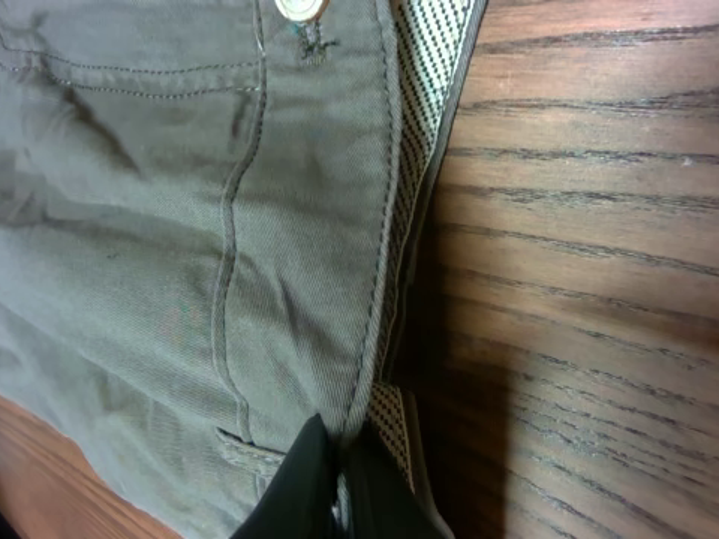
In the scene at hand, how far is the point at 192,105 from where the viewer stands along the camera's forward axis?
0.563 ft

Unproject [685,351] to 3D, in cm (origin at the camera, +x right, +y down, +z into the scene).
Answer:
(6.4, 1.6, 9.7)

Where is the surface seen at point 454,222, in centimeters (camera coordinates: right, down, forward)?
(2.3, -1.1, 11.9)

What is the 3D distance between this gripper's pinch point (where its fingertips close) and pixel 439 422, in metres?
0.049

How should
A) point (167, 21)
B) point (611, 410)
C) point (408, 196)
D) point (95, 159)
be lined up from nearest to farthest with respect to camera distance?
1. point (611, 410)
2. point (408, 196)
3. point (167, 21)
4. point (95, 159)

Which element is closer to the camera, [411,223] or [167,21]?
[411,223]

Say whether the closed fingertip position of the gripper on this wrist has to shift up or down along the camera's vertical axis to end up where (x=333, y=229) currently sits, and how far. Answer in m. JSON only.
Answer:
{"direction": "up", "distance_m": 0.046}

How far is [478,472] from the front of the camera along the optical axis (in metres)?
0.132

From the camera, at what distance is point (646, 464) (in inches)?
4.19

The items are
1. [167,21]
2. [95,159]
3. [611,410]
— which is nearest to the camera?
[611,410]

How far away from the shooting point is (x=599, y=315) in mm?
104

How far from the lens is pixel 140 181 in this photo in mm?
188

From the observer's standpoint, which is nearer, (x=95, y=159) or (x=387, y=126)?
(x=387, y=126)

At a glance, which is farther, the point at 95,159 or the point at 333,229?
the point at 95,159

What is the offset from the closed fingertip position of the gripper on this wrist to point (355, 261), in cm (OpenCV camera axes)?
(0.3, -3.7, 4.2)

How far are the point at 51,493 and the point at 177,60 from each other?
14.36 inches

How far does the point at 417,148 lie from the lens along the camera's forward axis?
0.124 m

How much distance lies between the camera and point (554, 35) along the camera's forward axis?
0.097 m

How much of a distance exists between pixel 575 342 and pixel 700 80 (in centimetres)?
5.5

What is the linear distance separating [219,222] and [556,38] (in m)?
0.114

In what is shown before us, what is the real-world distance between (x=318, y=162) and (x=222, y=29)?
5.7cm

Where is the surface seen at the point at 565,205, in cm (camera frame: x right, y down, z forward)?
(4.3, -1.3, 10.3)

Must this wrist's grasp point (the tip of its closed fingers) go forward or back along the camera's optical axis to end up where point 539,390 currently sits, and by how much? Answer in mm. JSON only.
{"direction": "forward", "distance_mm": 21}

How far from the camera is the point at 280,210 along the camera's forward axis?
0.486 ft

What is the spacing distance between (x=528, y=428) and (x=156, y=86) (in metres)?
0.172

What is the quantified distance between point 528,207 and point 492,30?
0.126 ft

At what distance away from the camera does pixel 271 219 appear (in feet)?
0.490
